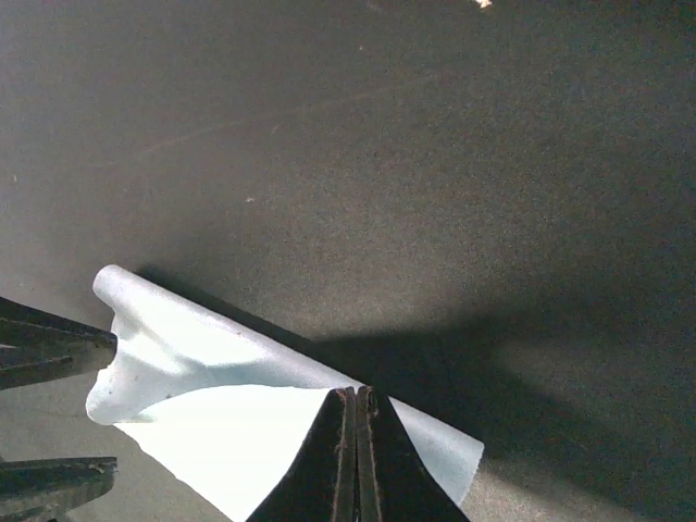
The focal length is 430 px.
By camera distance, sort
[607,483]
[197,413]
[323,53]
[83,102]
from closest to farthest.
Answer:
1. [607,483]
2. [323,53]
3. [197,413]
4. [83,102]

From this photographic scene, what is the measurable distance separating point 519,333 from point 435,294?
23mm

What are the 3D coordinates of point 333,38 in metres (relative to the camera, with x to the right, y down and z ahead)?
(-0.003, -0.065, 0.123)

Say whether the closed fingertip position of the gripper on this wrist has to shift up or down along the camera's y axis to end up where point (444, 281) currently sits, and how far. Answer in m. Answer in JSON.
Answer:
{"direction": "up", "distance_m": 0.028}

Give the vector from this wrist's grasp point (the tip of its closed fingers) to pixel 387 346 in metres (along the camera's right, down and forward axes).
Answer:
(0.010, -0.010, 0.024)

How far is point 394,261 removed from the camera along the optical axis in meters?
0.117

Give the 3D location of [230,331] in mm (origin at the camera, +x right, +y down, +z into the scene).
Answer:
(-37, 22, 139)

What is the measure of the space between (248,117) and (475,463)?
0.391 feet

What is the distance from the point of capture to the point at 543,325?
10.1 cm

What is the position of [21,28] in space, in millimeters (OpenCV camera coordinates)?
(-146, -106, 192)

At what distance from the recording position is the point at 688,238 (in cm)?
8.8

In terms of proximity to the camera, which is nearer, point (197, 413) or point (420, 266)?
point (420, 266)

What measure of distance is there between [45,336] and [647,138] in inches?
6.79

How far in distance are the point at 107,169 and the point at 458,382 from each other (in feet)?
0.505

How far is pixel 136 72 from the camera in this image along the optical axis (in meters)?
0.160

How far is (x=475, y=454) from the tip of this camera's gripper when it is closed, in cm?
3.2

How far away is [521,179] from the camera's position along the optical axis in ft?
0.336

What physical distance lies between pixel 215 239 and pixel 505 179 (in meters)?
0.094

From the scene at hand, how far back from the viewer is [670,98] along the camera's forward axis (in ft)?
0.292

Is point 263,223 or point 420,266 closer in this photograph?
point 420,266

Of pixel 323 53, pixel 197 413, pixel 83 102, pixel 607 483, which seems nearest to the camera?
pixel 607 483

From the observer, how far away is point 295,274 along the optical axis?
0.431ft

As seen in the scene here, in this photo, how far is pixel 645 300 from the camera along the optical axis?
0.302 ft

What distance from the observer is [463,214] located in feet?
0.357

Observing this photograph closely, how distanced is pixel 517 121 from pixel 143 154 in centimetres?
13.1

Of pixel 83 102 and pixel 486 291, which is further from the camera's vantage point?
pixel 83 102

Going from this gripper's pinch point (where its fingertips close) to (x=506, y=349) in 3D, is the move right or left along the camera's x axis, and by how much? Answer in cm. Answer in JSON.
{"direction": "right", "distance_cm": 3.8}
